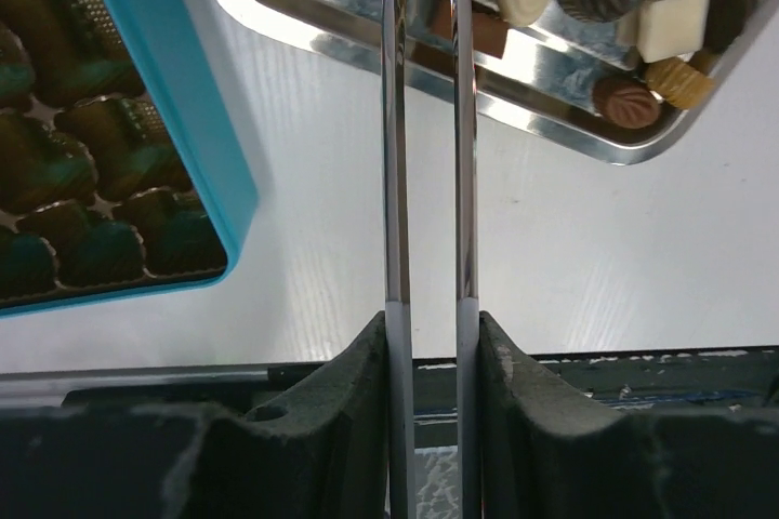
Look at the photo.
the tray at [562, 53] offset from the jaw tips along pointing direction: 15.1 cm
approach-axis distance from the gripper tips to the chocolate at [625, 102]: 13.5 cm
